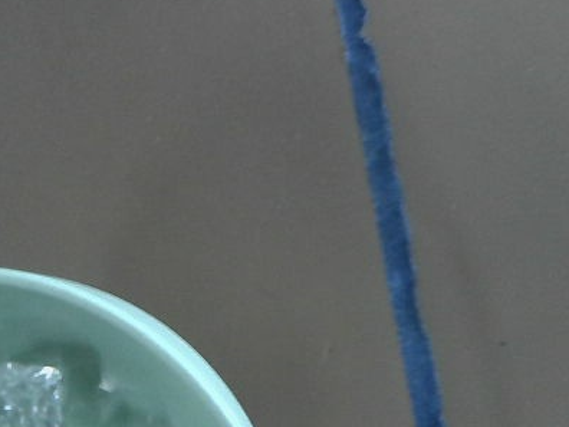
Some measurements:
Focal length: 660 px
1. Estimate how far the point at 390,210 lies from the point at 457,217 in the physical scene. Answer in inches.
0.9 in
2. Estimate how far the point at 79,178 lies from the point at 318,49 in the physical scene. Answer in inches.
3.7 in
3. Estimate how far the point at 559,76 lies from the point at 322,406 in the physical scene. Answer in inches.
5.2 in
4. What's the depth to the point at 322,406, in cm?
22.7 cm
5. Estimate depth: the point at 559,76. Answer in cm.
22.2 cm
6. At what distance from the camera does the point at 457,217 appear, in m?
0.225 m
